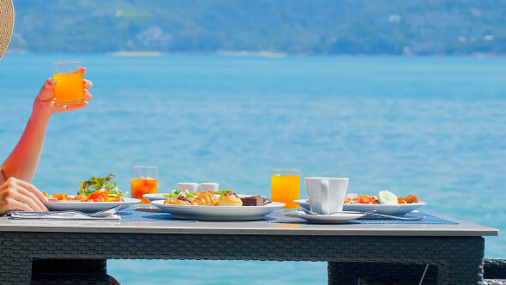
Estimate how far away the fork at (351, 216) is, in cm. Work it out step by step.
Opposite edges: (295, 216), (425, 216)
True size ≈ 27.3 cm
Size in pixels = 425 − 295 = 130 px
Focal length ≈ 1660 px
Distance from the camera = focal length × true size / size in pixels = 1660 × 27.3 / 130 = 348.6 cm
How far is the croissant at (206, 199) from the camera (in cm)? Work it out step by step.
Opposite edges: (193, 198), (218, 198)
True size ≈ 5.3 cm
Size in pixels = 218 − 193 = 25 px
Distance from the camera = focal length × true size / size in pixels = 1660 × 5.3 / 25 = 351.9 cm
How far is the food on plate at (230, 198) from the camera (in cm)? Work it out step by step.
Opposite edges: (217, 202), (242, 202)
True size ≈ 5.2 cm
Size in pixels = 242 − 217 = 25 px
Distance from the camera = focal length × true size / size in pixels = 1660 × 5.2 / 25 = 345.3 cm
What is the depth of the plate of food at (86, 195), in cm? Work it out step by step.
Opposite edges: (49, 209), (137, 199)
True size ≈ 19.5 cm
Size in pixels = √((137 − 49)² + (209 − 199)²) = 89 px
Distance from the camera = focal length × true size / size in pixels = 1660 × 19.5 / 89 = 363.7 cm
